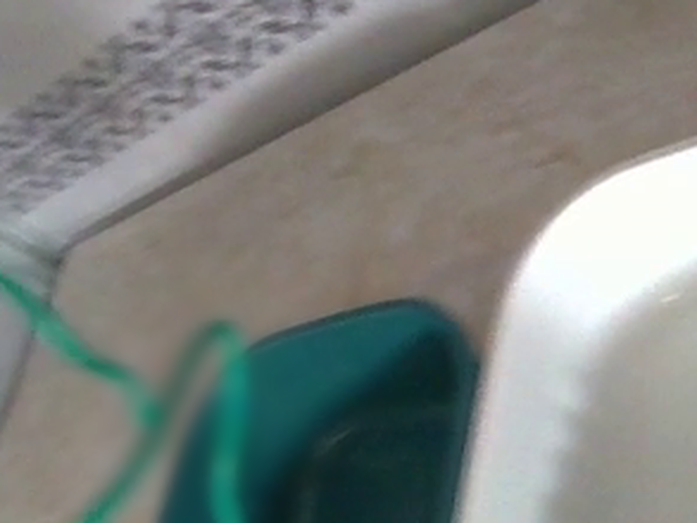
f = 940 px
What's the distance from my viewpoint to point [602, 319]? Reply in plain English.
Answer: Maybe 319 mm.
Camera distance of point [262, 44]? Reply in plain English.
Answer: Roughly 607 mm from the viewpoint.
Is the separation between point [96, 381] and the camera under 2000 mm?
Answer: Yes
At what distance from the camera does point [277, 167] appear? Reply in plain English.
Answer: That's 621 mm.
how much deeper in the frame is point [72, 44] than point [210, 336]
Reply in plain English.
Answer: 88 mm more distance.
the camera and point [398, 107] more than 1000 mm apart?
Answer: No
